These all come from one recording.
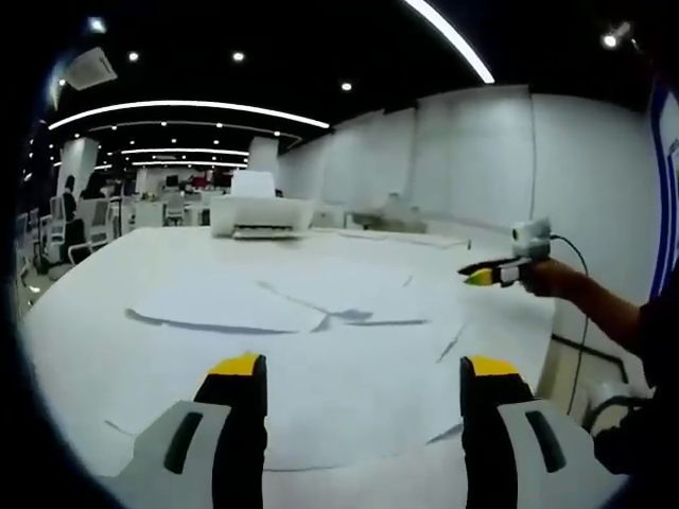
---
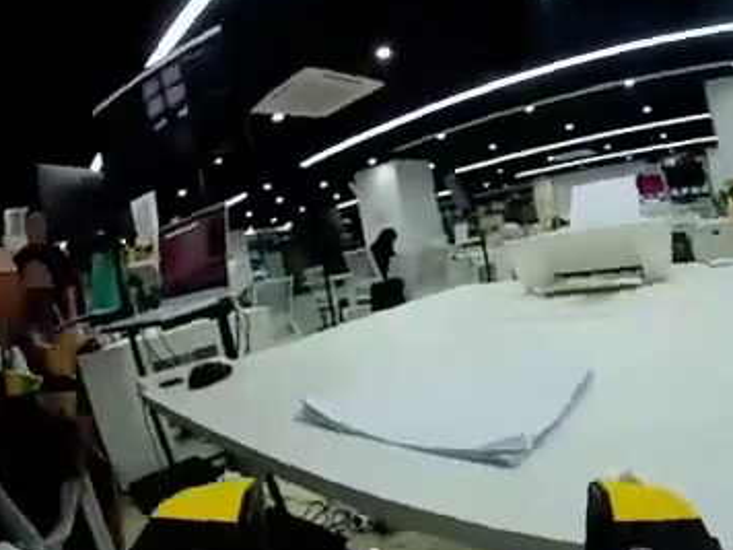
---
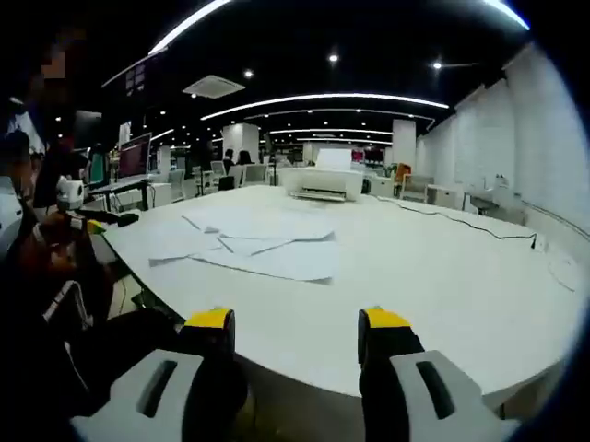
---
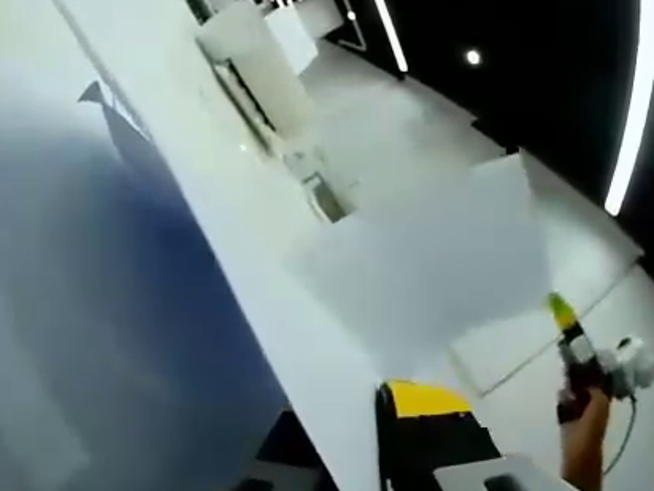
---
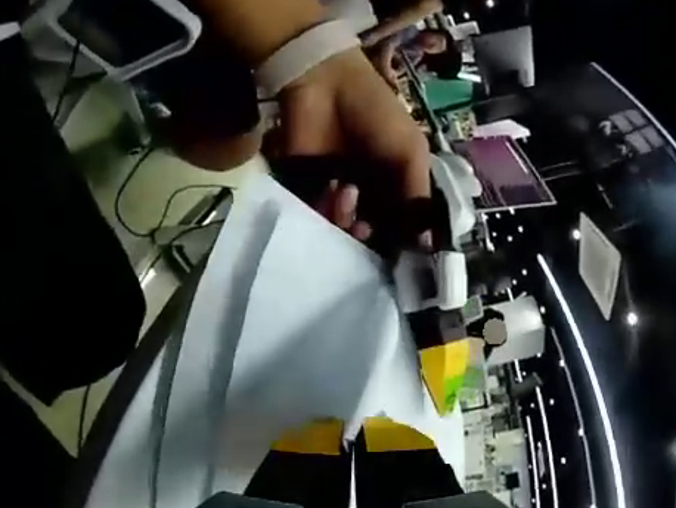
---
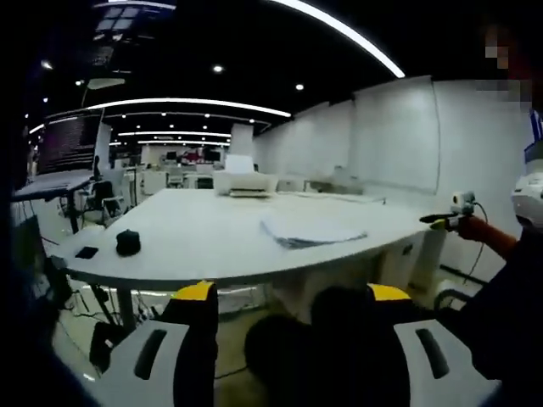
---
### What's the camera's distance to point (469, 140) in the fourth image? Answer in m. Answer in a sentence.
The depth is 3.33 m.

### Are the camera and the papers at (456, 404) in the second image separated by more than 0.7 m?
no

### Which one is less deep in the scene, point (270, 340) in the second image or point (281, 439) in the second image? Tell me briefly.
Point (281, 439) in the second image, it seems.

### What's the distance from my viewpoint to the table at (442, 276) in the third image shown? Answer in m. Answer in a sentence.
I'd say 0.27 m.

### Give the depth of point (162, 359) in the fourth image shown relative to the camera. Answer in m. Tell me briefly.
Estimated at 0.11 m.

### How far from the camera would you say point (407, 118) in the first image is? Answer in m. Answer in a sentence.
It's 2.89 m away.

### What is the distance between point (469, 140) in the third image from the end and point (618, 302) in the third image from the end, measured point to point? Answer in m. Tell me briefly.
Approximately 2.33 m.

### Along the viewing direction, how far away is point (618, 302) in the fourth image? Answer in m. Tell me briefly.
1.80 m.

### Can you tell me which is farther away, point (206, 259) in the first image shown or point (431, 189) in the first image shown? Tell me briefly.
Point (431, 189) in the first image shown.

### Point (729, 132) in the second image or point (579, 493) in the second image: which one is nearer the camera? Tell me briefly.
Going with point (579, 493) in the second image.

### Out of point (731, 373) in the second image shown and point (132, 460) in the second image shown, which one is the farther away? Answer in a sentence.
Point (132, 460) in the second image shown is further.

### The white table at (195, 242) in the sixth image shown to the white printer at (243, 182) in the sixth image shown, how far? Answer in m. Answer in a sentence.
I'd say 0.78 m.

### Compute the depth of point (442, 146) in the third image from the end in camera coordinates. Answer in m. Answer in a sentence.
It's 3.42 m away.

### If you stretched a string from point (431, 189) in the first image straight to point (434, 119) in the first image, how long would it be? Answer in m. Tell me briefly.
Somewhere around 1.04 m.

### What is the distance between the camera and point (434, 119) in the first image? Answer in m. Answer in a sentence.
It's 2.53 m away.

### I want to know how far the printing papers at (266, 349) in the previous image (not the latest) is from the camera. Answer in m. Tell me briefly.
0.11 m, roughly.

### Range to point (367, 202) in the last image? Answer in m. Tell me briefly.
About 1.44 m.

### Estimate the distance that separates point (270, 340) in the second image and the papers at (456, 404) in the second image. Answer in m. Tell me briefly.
Close to 2.22 m.

